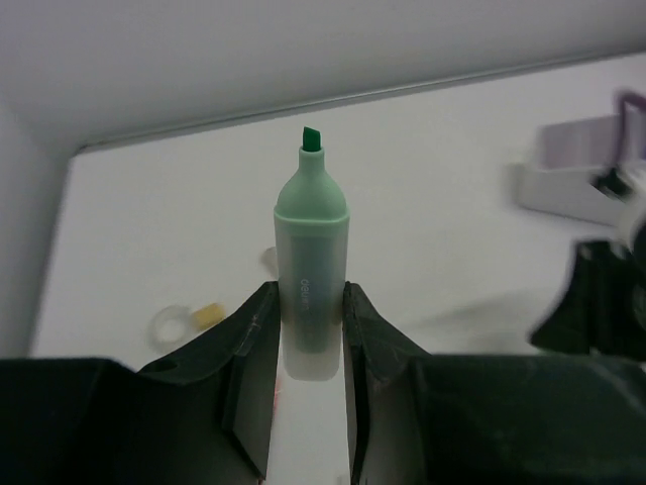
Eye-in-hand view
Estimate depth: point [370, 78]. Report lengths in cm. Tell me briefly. Approximately 74.8 centimeters.
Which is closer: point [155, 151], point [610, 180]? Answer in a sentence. Point [610, 180] is closer to the camera.
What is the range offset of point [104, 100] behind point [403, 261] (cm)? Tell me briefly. By about 15.9 centimeters.
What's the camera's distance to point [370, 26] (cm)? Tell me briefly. 67.0 centimeters from the camera.
